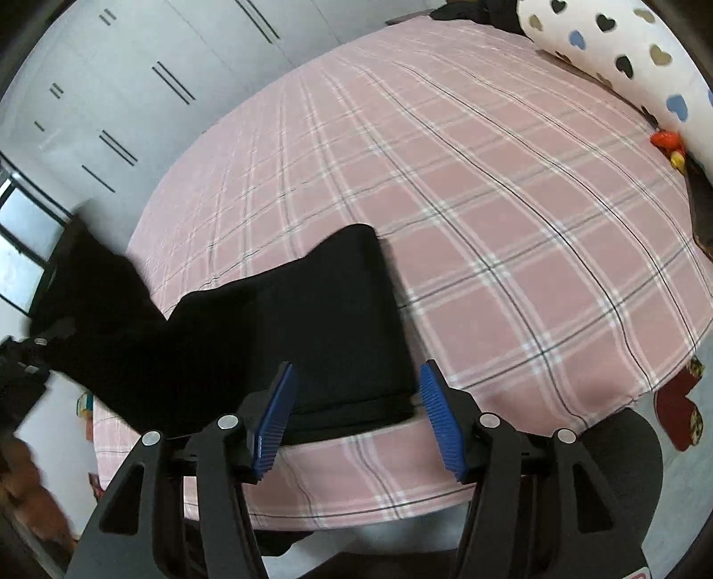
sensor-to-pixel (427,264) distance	27.4 centimetres.
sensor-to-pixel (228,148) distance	73.3 centimetres.
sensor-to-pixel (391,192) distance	33.7 centimetres.
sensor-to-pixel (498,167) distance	28.3 centimetres.
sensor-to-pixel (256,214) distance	44.2 centimetres.
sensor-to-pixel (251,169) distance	54.5 centimetres.
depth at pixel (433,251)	27.6 centimetres.
